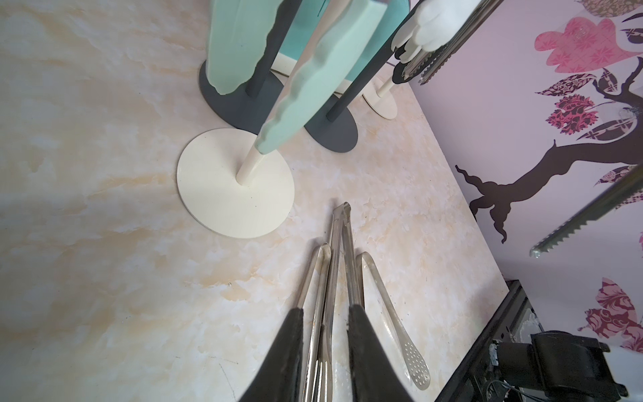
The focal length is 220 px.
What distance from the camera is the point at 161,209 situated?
21.8 centimetres

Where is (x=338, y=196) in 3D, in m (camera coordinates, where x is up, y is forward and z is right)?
(-0.005, 0.365, 0.024)

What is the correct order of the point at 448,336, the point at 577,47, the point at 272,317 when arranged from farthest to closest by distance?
the point at 577,47
the point at 448,336
the point at 272,317

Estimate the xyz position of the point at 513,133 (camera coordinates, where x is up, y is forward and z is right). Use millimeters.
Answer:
(156, 632, 536)

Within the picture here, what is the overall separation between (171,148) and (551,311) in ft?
3.083

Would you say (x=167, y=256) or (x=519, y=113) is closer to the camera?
(x=167, y=256)

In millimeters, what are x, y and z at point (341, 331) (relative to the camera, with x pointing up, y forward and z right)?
(-162, 279, 21)

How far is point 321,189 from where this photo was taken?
0.350 m

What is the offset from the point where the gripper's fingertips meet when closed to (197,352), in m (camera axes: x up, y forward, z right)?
(-0.080, 0.099, -0.111)

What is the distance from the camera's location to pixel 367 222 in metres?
0.381

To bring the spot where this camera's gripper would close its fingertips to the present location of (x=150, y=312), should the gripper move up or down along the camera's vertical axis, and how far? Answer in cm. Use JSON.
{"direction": "down", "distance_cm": 4.3}

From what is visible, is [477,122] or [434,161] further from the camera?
[477,122]

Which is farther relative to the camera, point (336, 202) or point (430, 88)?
point (430, 88)

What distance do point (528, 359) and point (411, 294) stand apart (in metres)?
0.223

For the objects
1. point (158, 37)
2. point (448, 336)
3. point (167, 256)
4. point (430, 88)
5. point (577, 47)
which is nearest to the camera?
point (167, 256)

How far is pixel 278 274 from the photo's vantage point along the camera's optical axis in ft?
0.853

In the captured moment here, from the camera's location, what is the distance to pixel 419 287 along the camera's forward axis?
394 millimetres

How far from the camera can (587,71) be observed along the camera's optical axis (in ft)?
1.715

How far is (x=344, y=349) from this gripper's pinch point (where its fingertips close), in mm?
220

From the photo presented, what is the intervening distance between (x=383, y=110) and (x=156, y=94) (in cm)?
47.1

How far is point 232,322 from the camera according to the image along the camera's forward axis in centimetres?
21.7

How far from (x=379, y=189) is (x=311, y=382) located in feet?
1.002

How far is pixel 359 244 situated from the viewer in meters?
0.351

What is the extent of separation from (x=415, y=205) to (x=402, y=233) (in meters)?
0.095

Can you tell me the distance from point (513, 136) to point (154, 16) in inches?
32.88

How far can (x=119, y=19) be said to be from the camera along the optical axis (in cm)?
26.5

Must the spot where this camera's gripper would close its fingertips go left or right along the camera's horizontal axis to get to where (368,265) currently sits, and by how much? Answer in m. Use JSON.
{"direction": "right", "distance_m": 0.068}
